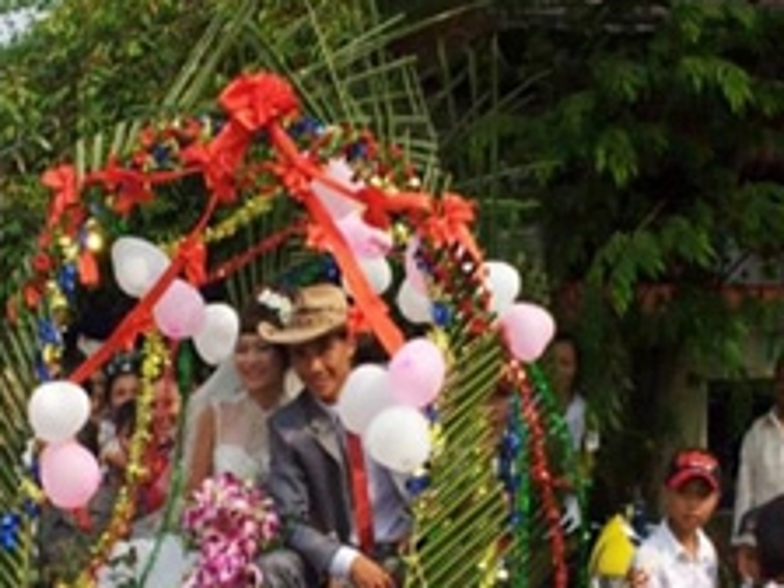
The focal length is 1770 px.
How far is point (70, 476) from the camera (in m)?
4.953
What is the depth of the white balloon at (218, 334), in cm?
587.1
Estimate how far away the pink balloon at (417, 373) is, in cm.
479.3
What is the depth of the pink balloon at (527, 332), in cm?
532.8
